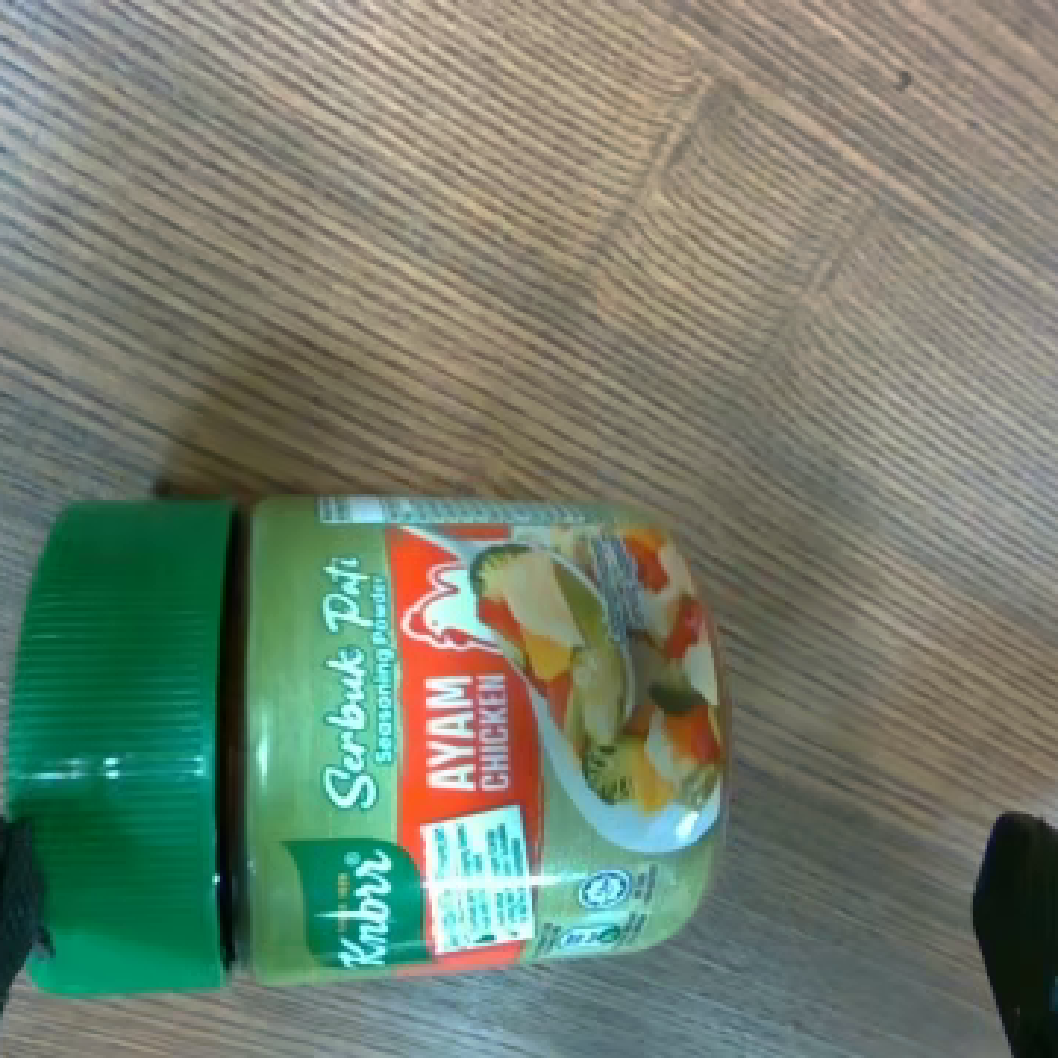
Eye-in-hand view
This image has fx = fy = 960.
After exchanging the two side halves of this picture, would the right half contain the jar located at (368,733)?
Yes
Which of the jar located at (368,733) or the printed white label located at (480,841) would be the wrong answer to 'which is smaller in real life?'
The jar
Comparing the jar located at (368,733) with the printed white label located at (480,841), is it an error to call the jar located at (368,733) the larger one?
No
